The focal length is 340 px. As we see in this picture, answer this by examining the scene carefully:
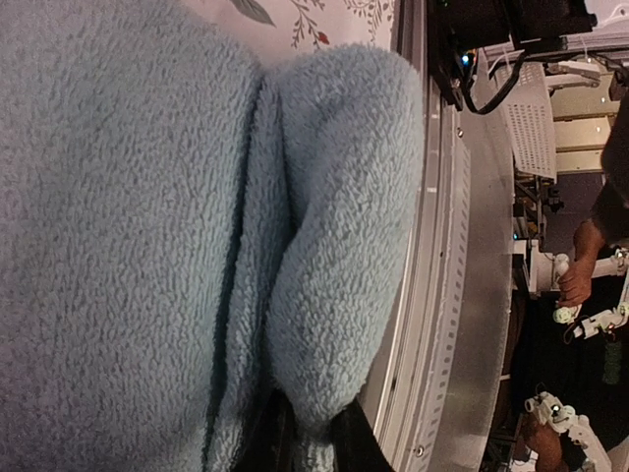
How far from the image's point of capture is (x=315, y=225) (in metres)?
0.076

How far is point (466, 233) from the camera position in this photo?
0.960 ft

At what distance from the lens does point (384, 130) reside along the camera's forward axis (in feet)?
0.243

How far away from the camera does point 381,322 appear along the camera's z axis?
3.22 inches

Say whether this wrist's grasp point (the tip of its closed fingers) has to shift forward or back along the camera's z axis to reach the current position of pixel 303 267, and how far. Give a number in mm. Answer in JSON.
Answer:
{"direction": "back", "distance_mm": 17}

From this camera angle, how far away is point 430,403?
0.229 m

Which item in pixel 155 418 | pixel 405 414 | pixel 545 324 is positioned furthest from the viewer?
pixel 545 324

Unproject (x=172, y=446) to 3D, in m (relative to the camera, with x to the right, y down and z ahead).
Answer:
(-0.036, 0.055, 0.069)

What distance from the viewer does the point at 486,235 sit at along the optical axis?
37.6 centimetres

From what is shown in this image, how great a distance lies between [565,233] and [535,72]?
9.940 feet

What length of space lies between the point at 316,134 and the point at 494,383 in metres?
0.599

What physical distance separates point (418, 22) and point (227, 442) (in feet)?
1.017

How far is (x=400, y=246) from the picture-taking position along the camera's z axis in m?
0.082

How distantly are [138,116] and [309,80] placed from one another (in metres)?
0.043

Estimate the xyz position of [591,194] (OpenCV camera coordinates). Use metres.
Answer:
(2.865, -0.381, 2.592)

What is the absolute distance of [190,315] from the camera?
74 mm

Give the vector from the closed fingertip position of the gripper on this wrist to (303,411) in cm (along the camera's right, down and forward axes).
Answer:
(-0.2, -0.7, -1.9)

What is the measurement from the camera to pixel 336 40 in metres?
0.149

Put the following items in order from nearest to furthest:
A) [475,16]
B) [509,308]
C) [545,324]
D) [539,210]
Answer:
[475,16], [509,308], [545,324], [539,210]

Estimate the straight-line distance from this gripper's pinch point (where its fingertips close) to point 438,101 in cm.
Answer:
25.6

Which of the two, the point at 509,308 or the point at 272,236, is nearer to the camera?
the point at 272,236

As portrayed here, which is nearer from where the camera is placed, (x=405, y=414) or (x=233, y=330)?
(x=233, y=330)

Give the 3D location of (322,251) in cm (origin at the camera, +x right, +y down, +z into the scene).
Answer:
(0.3, 0.4, 7.5)

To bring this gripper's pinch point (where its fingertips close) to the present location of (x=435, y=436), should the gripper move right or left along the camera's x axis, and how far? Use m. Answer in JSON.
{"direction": "right", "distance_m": 0.111}

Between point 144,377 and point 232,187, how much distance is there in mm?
50

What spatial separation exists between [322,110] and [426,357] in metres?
0.201

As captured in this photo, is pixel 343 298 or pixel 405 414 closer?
pixel 343 298
